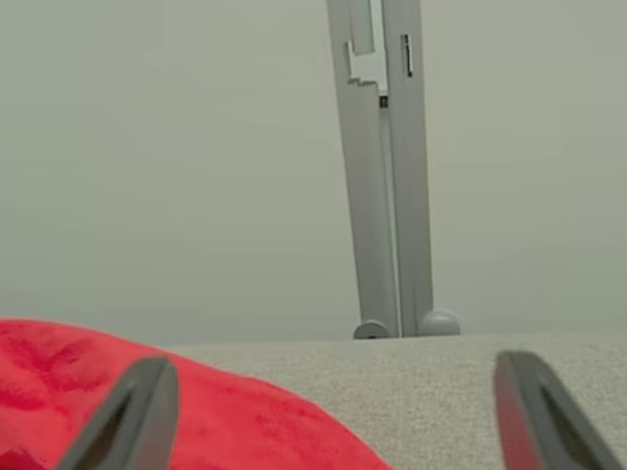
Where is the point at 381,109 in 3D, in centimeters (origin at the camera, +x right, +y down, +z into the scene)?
(6.1, -11.0, 72.0)

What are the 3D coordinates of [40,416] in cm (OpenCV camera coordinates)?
(-11.1, 7.4, 31.6)

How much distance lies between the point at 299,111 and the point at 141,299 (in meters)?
0.257

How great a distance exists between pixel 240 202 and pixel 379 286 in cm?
15.8

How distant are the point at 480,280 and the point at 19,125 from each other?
0.465 metres

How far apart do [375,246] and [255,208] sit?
12.0 centimetres

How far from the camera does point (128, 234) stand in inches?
31.01

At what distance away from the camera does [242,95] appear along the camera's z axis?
725 mm

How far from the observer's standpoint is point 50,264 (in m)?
0.812

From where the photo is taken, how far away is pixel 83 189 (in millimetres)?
777

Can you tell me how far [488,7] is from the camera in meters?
0.678

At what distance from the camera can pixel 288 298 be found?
2.581 ft

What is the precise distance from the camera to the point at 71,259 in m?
0.805

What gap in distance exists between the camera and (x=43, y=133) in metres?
0.765

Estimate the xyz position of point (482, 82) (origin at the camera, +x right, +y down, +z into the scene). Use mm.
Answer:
(145, -130, 698)

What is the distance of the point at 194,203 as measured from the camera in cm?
76.7
